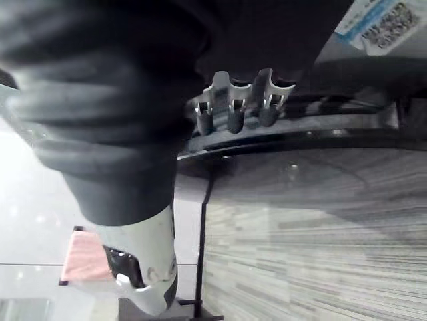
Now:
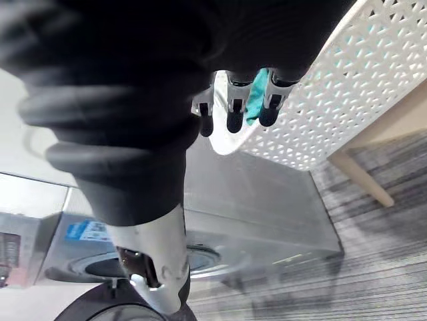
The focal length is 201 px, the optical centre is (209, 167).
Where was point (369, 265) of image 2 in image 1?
out of view
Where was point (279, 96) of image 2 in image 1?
on the gripper
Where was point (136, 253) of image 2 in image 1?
on the gripper
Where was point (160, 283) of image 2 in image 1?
on the gripper
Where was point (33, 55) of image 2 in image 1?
on the gripper
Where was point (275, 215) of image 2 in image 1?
out of view
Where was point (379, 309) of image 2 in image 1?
out of view
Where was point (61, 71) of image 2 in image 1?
on the gripper
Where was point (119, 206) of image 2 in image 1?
on the gripper
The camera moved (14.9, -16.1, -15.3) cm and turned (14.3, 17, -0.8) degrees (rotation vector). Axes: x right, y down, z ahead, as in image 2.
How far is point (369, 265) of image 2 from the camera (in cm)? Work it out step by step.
In image 1: out of view, so can't triangulate
Depth ~ 49.1 cm
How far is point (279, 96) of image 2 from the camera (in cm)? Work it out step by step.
In image 1: it moves with the camera, so can't triangulate
Depth ~ 12.7 cm
